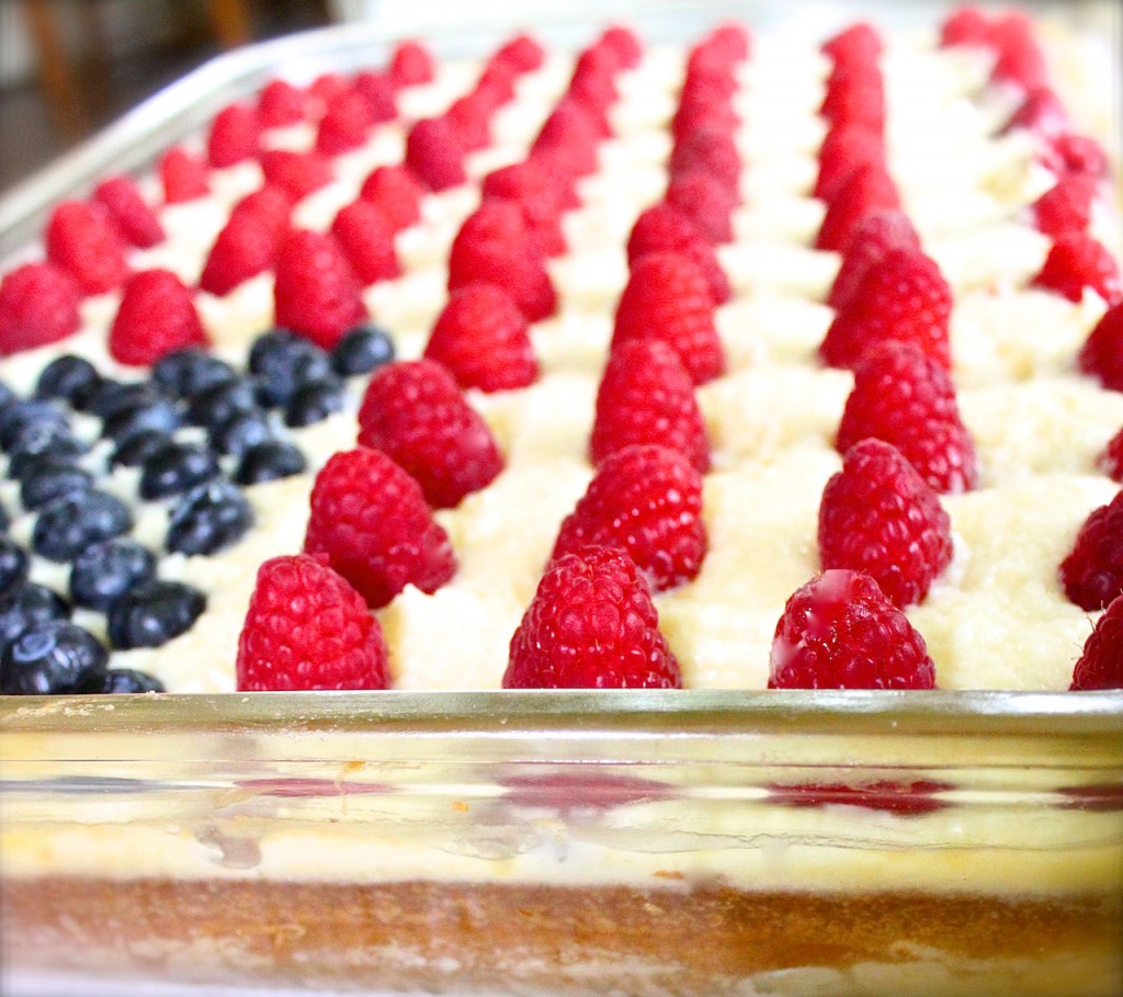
1. Estimate the true distance between the raspberry near x=591, y=627 and the blueberry near x=79, y=524. Give it in centimetres.
9.4 cm
2. What depth would a depth sensor at the camera report for the blueberry near x=79, y=524? Give it in centimetres.
28.2 cm
3. distance from the spot at x=760, y=273 to the spot at x=573, y=261? Give it in centimetres.
3.8 cm
4. 10 cm — is the spot at x=573, y=261 closer than that to the camera? Return a boolean.
false
5. Camera-to-spot at x=760, y=273 range? Give it in centimetres.
33.9 cm
